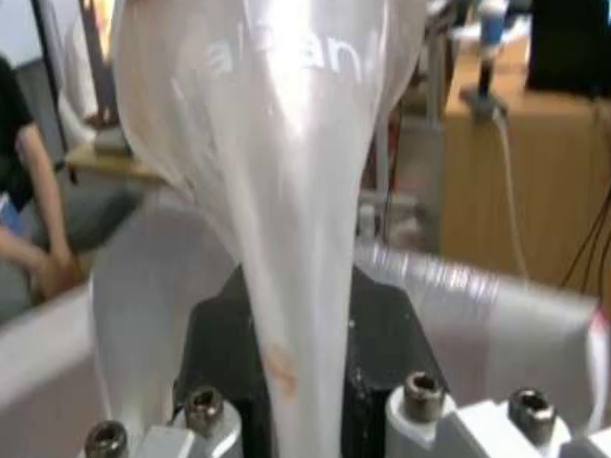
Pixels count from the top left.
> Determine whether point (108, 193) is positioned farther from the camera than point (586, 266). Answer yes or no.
Yes
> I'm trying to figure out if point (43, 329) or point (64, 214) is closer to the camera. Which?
point (43, 329)
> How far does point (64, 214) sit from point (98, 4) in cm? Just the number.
76
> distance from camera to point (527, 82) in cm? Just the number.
134
